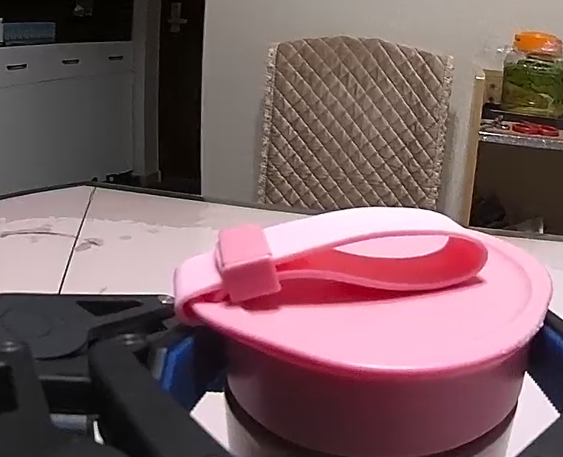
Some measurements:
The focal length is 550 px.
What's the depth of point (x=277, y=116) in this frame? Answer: Point (x=277, y=116) sits about 127.0 cm away.
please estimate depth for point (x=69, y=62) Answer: About 254.9 cm.
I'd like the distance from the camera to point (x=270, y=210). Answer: Somewhere near 65.3 cm.
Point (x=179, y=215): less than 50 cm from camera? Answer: No.
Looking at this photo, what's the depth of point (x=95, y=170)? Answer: About 288.2 cm.
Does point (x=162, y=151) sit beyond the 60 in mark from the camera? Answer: Yes.
